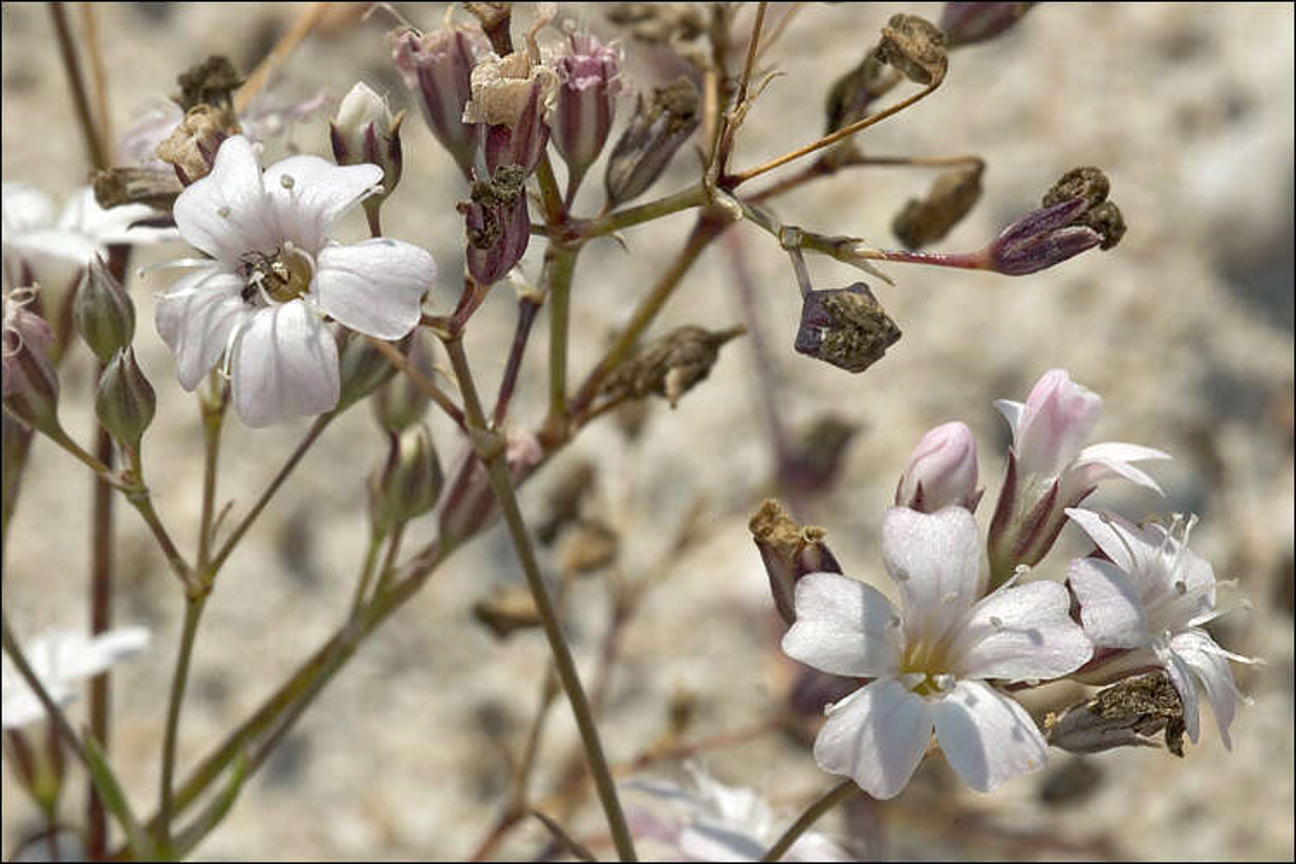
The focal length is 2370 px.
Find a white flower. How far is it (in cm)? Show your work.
Pixel: (932, 659)
Edge pixels: (814, 756), (1053, 583)
Size in pixels = sqrt((1053 - 814)^2 + (756 - 583)^2) = 295 px
Physical size: about 1.5 cm
Distance = focal length * physical size / size in pixels = 2370 * 1.5 / 295 = 12.1 cm
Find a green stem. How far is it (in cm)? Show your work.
Pixel: (175, 717)
Edge pixels: (163, 849), (194, 597)
Size in pixels = sqrt((194 - 163)^2 + (849 - 597)^2) = 254 px
Physical size: about 1.4 cm
Distance = focal length * physical size / size in pixels = 2370 * 1.4 / 254 = 13.1 cm
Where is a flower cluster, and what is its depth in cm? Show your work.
Pixel: (1008, 612)
Edge pixels: (814, 747), (1181, 519)
Size in pixels = sqrt((1181 - 814)^2 + (747 - 519)^2) = 432 px
Physical size: about 2.2 cm
Distance = focal length * physical size / size in pixels = 2370 * 2.2 / 432 = 12.1 cm
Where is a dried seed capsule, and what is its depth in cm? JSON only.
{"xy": [652, 140], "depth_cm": 12.7}
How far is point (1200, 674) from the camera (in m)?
0.120
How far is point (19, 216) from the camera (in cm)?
14.7
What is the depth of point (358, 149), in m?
0.122
